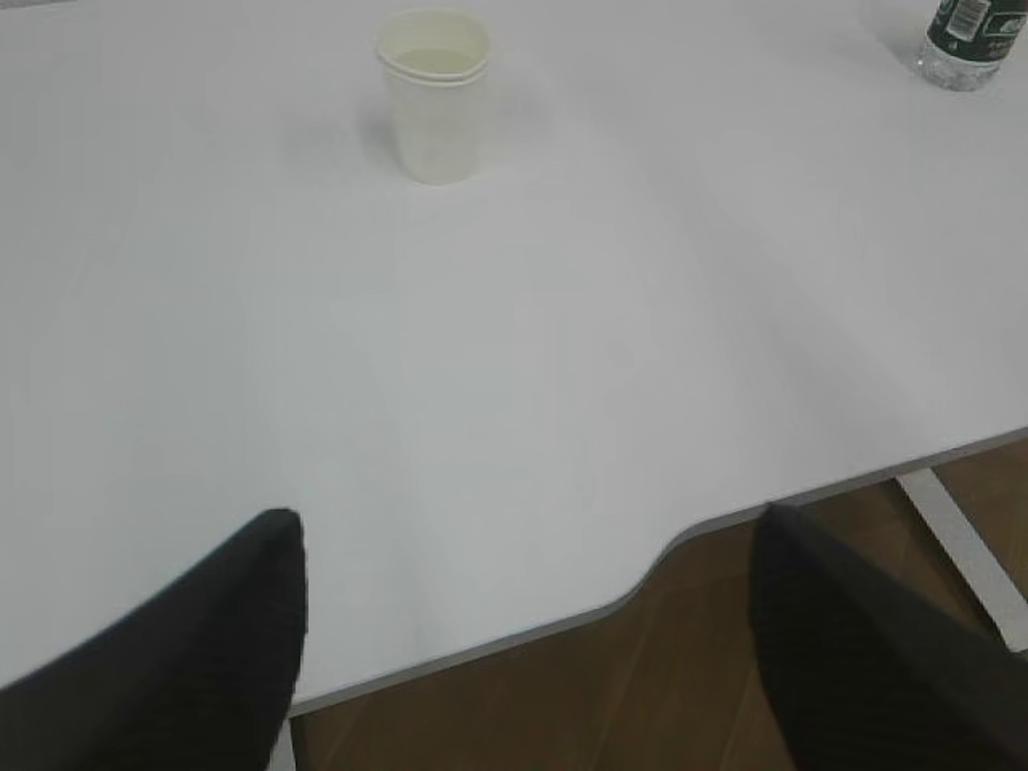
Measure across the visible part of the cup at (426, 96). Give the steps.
Real span ≈ 5.7 cm
Edges: (389, 96), (482, 96)
Span in the image = 482 - 389 = 93 px
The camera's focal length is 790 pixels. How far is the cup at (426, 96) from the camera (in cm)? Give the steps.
Distance from the camera = focal length * real span / span in the image = 790 * 5.7 / 93 = 48.4 cm
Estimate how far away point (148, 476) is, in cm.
38.9
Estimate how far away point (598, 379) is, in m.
0.44
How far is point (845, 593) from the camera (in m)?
0.09
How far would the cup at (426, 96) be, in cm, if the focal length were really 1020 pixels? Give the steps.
Distance from the camera = focal length * real span / span in the image = 1020 * 5.7 / 93 = 62.5 cm
